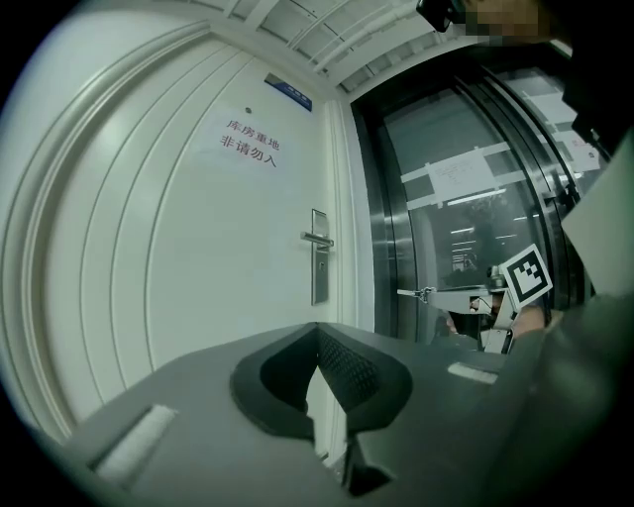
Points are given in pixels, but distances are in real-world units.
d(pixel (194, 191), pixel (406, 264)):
90.4 centimeters
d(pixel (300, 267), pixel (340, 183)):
40.9 centimeters
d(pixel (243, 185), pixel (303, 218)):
21.5 centimeters
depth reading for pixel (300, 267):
46.2 centimeters
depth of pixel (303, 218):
49.7 centimeters
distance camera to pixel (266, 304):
37.0 centimeters
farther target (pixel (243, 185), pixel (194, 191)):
pixel (243, 185)
